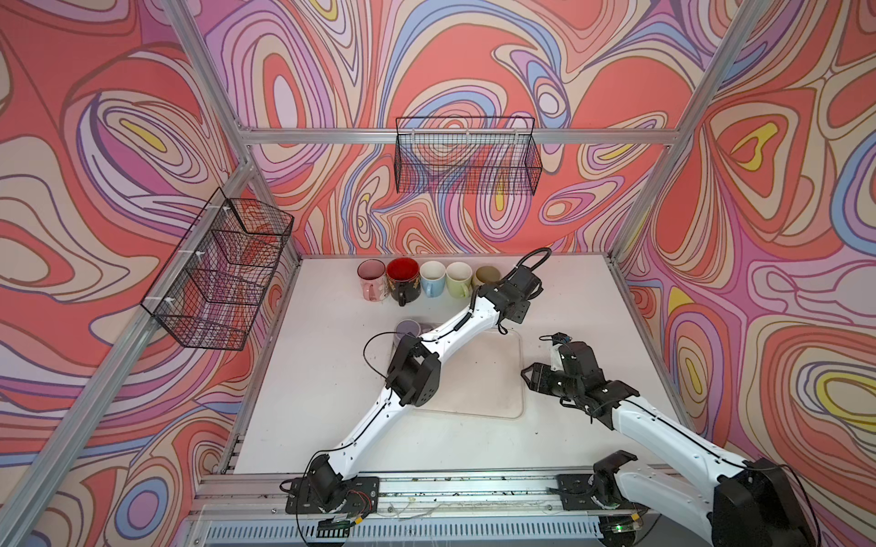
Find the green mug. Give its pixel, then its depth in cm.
(459, 280), 102.8 cm
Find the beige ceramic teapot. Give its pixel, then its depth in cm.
(480, 274), 109.2 cm
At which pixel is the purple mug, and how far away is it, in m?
(407, 326), 0.940 m
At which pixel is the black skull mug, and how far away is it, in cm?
(404, 279), 102.0 cm
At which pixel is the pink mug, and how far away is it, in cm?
(371, 274), 106.4 cm
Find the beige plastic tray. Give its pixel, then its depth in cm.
(483, 377), 91.7 cm
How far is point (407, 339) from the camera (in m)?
0.634
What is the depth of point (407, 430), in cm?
86.5
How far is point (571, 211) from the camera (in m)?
1.140
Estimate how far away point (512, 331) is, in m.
1.020
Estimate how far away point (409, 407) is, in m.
0.651
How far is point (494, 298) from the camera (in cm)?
72.0
